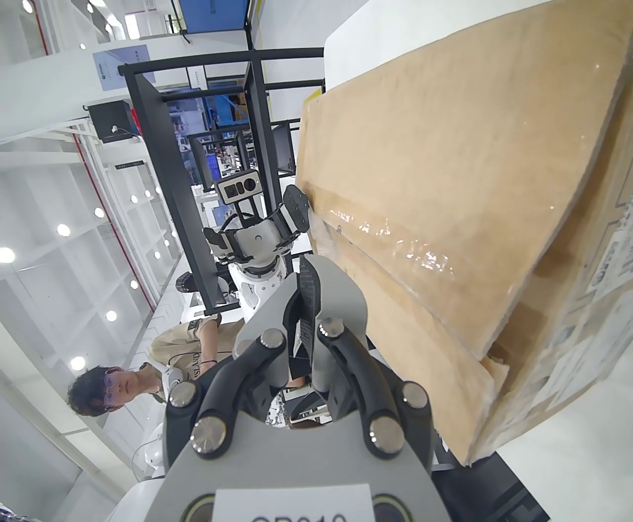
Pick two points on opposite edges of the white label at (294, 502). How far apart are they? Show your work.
True size ≈ 3.2 cm
Opposite edges: (214, 502), (372, 502)
Size in the image = 372 - 214 = 158 px
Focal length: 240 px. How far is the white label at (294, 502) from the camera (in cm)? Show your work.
Depth = focal length · true size / size in the image = 240 · 3.2 / 158 = 4.9 cm
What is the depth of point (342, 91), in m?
0.19
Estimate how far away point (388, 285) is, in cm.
18.3
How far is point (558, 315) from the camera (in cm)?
8.5
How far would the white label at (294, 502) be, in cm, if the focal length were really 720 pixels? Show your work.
Depth = focal length · true size / size in the image = 720 · 3.2 / 158 = 14.6 cm
